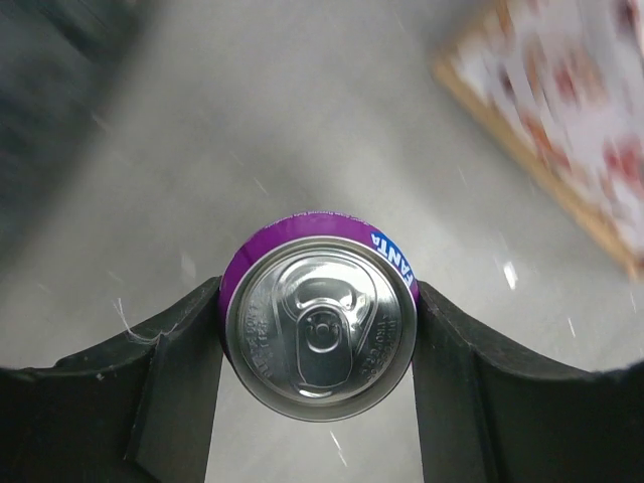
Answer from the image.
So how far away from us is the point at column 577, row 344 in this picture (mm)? The depth is 300 millimetres.
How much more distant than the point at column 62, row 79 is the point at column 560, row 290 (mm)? by 100 millimetres
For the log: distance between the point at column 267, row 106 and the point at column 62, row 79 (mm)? About 128 millimetres.
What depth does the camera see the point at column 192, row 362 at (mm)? The point at column 192, row 362 sits about 103 millimetres away.
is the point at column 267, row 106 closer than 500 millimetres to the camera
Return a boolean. True
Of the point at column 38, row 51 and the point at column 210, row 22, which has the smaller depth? The point at column 38, row 51 is nearer.
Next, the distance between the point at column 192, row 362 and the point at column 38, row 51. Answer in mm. 166 millimetres or so.
